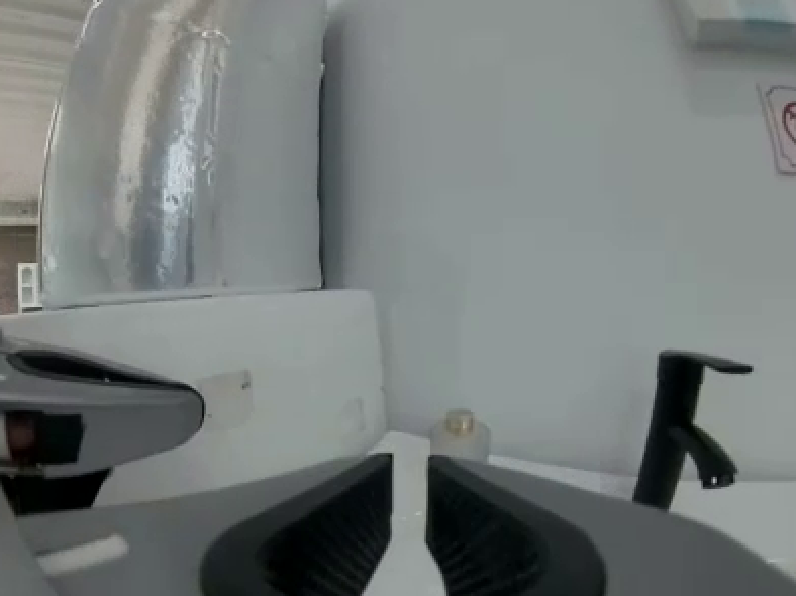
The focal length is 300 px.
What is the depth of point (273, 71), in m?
0.35
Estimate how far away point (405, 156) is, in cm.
43.0
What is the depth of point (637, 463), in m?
0.30
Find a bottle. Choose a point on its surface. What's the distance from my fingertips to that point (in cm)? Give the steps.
Where the fingertips would meet: pixel (391, 453), depth: about 10.7 cm
Bottle: pixel (459, 429), depth: about 31.4 cm
Forward = object depth - fingertip depth = 31.4 - 10.7 = 20.7 cm
Right of the fingertips: about 6.1 cm
Down from the fingertips: about 7.6 cm
Total distance = sqrt(forward^2 + right^2 + down^2) = sqrt(20.7^2 + 6.1^2 + 7.6^2) = 22.9 cm
